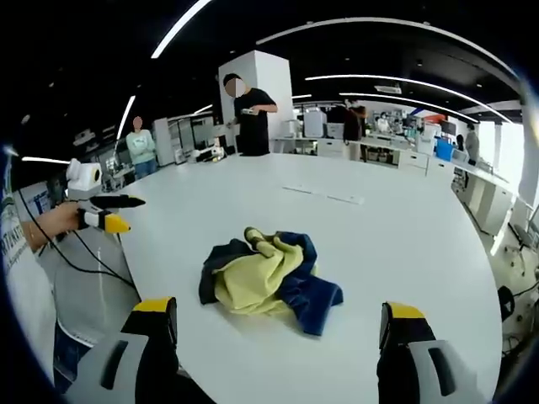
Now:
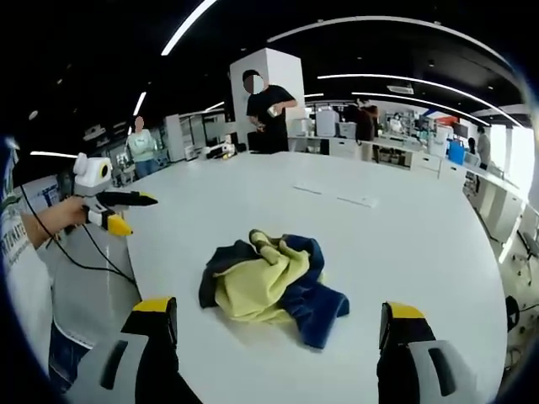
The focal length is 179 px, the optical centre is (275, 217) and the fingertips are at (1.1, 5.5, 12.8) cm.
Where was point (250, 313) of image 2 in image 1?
[249, 305]
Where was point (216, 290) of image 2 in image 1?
[216, 286]
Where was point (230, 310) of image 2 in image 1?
[230, 303]
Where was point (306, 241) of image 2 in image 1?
[298, 236]
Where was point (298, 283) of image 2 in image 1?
[293, 274]
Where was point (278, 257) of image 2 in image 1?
[273, 251]
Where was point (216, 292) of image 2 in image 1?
[215, 288]
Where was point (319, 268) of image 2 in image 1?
[312, 261]
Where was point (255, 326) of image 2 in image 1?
[254, 318]
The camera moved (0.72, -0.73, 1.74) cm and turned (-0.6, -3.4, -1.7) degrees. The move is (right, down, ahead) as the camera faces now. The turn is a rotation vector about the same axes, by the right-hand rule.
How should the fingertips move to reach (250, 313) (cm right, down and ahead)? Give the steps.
Same point in image 1: (249, 305)
Lens distortion: too large to triangulate
Depth by eye ≈ 21.0 cm
Right of the camera ≈ -3.3 cm
Down from the camera ≈ 12.6 cm
Offset = (right, down, depth) − fingertips = (-3.3, 12.6, 21.0) − (1.1, 5.5, 12.8) = (-4.4, 7.1, 8.2) cm
Is that point where the fingertips would close? no
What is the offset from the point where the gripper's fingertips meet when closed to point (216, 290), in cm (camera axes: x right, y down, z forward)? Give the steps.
Same point in image 1: (216, 286)
Lens distortion: too large to triangulate
Depth by eye ≈ 23.6 cm
Right of the camera ≈ -8.6 cm
Down from the camera ≈ 10.7 cm
Offset = (right, down, depth) − fingertips = (-8.6, 10.7, 23.6) − (1.1, 5.5, 12.8) = (-9.7, 5.2, 10.8) cm
Is that point where the fingertips would close? no
